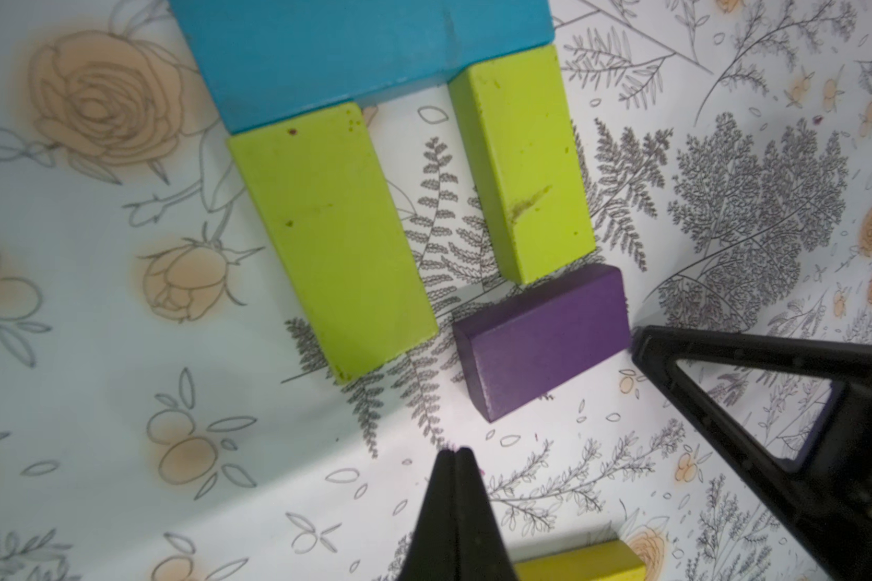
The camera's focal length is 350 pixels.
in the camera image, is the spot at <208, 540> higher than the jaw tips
no
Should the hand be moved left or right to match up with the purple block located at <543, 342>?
right
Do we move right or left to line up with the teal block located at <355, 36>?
left
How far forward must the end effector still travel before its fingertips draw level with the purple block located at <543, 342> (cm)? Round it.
around 3 centimeters
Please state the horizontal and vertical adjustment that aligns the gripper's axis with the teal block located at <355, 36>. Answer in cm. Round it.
left: 2 centimeters; up: 10 centimeters
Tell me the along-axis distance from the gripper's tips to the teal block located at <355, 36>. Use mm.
around 33 millimeters
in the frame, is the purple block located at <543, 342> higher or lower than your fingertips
higher
